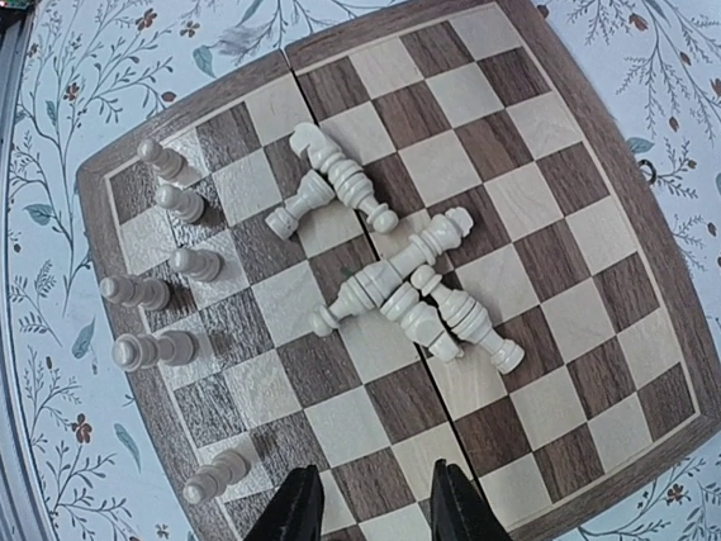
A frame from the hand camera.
the surface at (387, 19)–the surface at (551, 70) distance - 9.2 centimeters
sensor-to-surface at (624, 259) distance - 18.1 centimeters
estimated depth of the surface at (625, 452) - 16.9 centimeters
point-to-point distance the surface at (28, 140)–the surface at (624, 259) - 39.9 centimeters
